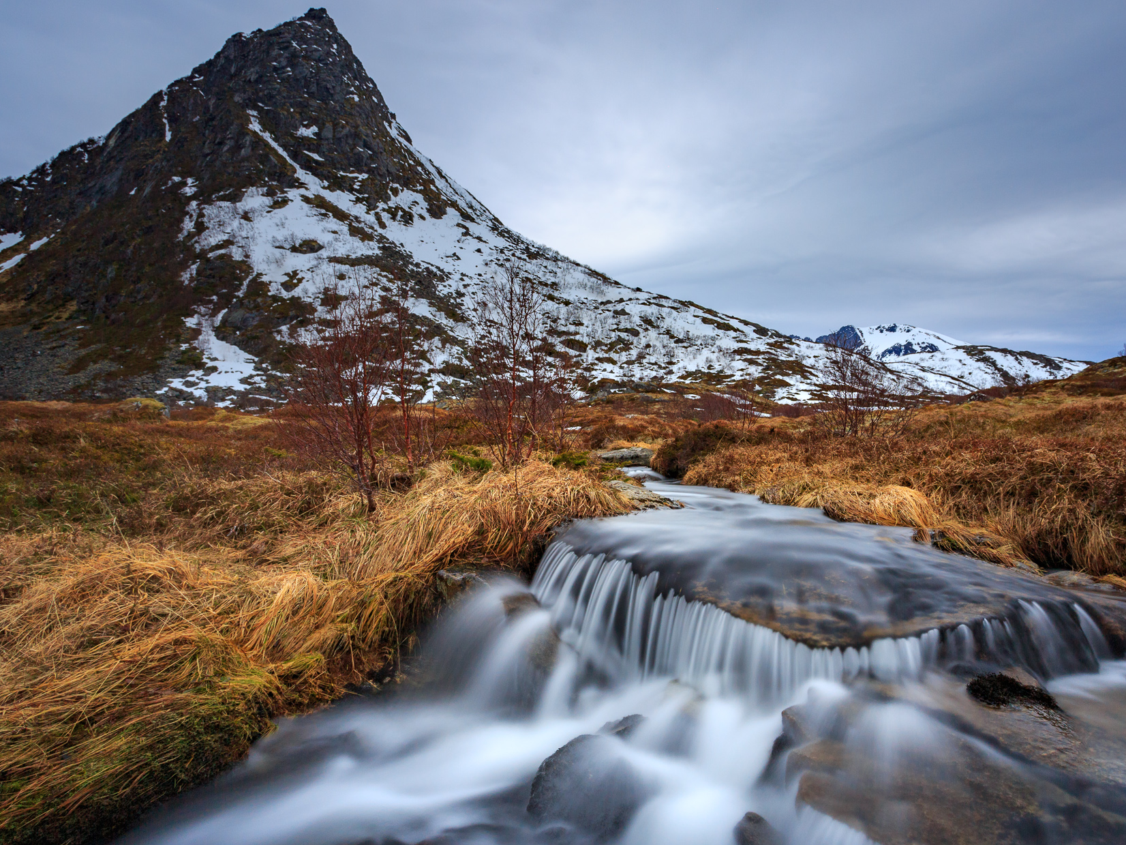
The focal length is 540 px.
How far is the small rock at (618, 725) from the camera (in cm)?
365.8
